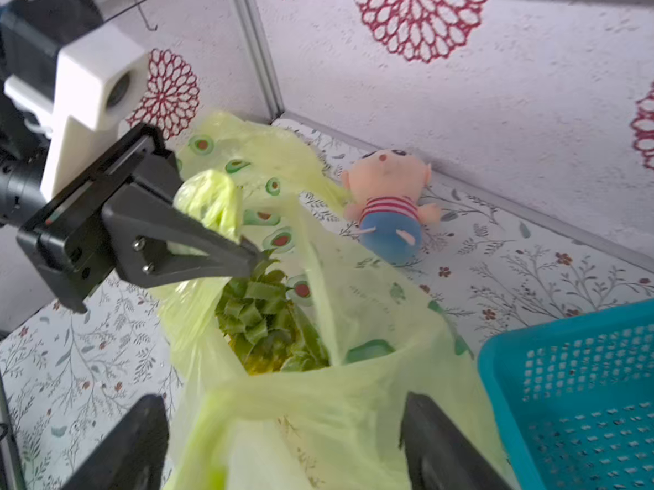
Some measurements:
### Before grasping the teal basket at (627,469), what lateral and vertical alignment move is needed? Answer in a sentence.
The sideways and vertical offset from the gripper's axis to the teal basket at (627,469) is 31.4 centimeters right and 26.8 centimeters down.

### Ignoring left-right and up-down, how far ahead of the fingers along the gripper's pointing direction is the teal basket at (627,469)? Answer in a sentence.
Ignoring sideways offset, the teal basket at (627,469) is ahead of the fingertips along the tool axis by 14.5 centimeters.

